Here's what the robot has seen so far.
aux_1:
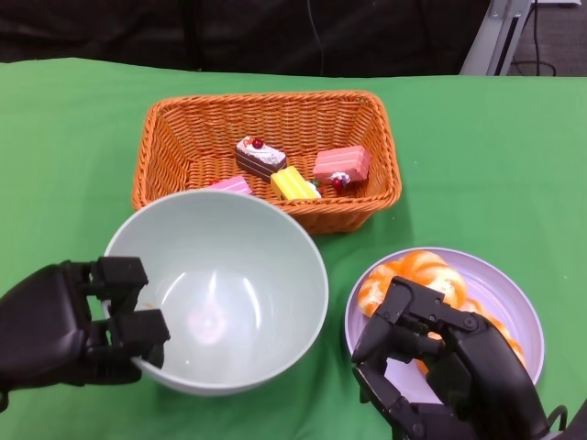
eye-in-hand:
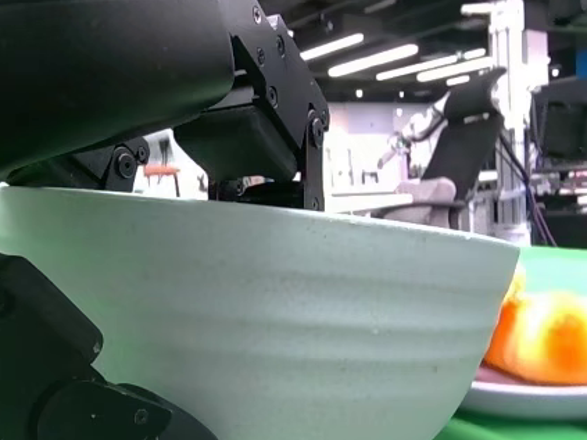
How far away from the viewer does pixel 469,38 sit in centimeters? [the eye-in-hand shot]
about 684.4cm
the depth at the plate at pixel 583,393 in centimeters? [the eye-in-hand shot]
about 27.6cm
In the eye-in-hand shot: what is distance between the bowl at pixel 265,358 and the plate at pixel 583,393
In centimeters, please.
about 23.9cm
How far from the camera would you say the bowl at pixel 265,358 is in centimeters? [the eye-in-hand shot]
about 10.1cm
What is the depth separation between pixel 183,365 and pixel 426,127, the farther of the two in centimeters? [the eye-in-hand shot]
about 239.3cm
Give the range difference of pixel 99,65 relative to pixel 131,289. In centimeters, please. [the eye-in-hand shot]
about -3.8cm
